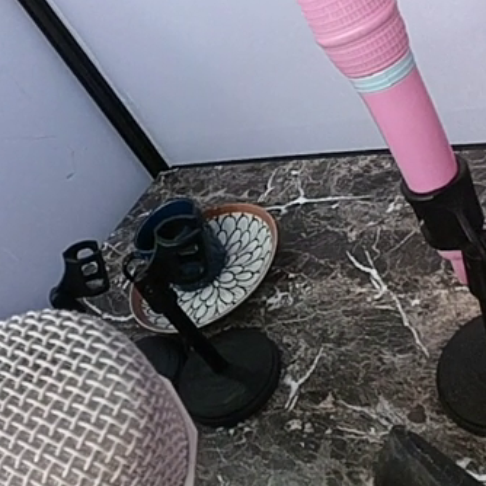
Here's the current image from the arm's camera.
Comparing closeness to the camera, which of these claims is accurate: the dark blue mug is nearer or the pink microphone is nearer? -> the pink microphone is nearer
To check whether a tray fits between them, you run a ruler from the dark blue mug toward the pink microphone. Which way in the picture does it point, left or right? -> right
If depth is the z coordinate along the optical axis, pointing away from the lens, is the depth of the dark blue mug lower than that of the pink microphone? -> no
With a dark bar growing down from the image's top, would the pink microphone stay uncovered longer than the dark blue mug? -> no
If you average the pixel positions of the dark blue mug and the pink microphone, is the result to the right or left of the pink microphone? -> left
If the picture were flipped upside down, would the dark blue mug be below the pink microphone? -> no
